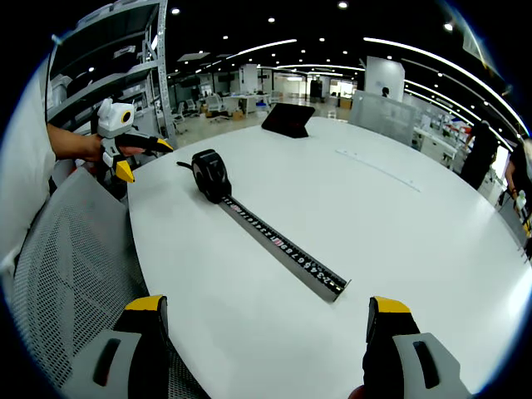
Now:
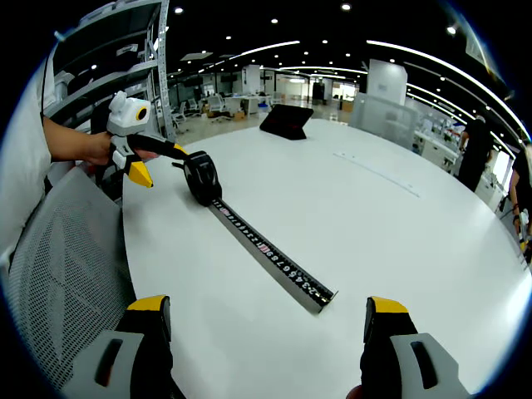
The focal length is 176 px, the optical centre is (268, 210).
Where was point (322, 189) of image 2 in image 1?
[328, 184]
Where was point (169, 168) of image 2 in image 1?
[176, 167]
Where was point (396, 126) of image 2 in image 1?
[394, 123]
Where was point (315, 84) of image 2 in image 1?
[312, 82]
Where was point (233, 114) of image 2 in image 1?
[231, 113]
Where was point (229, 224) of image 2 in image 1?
[240, 220]
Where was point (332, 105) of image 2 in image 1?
[330, 102]
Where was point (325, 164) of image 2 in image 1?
[329, 161]
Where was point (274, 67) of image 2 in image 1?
[271, 66]
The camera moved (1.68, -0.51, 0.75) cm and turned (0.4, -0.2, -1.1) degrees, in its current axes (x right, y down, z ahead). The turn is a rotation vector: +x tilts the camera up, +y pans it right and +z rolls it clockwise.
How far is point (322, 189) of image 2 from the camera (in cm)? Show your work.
Same point in image 1: (328, 184)
Lens distortion: small
Without the rotation = (328, 184) rotated by (-0.4, 0.2, 1.1) degrees = (329, 186)
Disparity in x = 329 − 322 = 7 px, too small to triangulate
Estimated depth ≈ 32.7 cm
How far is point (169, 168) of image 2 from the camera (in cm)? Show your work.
Same point in image 1: (176, 167)
Lens distortion: too large to triangulate
Estimated depth ≈ 44.0 cm
